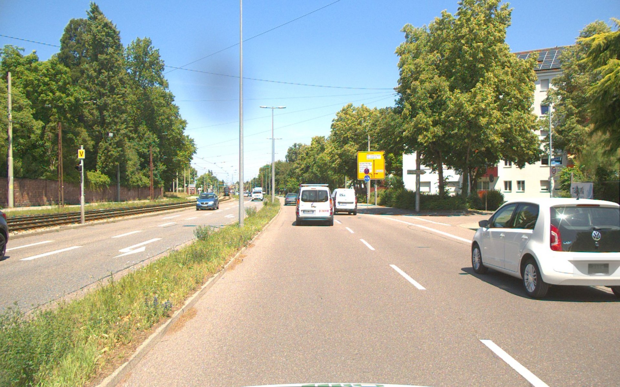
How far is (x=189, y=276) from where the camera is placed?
26.4ft

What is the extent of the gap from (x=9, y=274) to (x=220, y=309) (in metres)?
5.57

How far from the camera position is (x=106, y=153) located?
64.3m

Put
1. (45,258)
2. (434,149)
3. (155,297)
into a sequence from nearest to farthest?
(155,297), (45,258), (434,149)

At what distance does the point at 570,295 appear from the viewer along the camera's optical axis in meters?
7.93

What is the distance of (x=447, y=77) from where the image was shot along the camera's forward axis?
39.0 meters

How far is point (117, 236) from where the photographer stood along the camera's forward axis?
61.1 feet

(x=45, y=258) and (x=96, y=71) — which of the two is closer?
(x=45, y=258)

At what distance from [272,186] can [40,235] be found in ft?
90.6

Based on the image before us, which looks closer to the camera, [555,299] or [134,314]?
[134,314]

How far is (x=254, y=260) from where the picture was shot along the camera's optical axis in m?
11.6

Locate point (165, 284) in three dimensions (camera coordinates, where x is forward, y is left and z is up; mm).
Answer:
(6775, 1948, -1170)

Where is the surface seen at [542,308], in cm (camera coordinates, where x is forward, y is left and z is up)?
(708, -308, -153)

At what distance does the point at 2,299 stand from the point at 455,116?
111 ft

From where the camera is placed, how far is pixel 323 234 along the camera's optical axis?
749 inches

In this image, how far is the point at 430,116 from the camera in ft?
122

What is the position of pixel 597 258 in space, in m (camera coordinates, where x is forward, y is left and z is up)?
(7.44, -4.03, -0.93)

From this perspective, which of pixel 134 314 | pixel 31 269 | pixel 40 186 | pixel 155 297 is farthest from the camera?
pixel 40 186

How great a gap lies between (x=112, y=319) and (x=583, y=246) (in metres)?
6.08

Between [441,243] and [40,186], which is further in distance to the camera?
[40,186]

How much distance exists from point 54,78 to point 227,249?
43.2 meters

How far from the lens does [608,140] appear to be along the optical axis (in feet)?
48.6

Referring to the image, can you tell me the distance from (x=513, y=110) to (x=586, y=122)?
2142cm
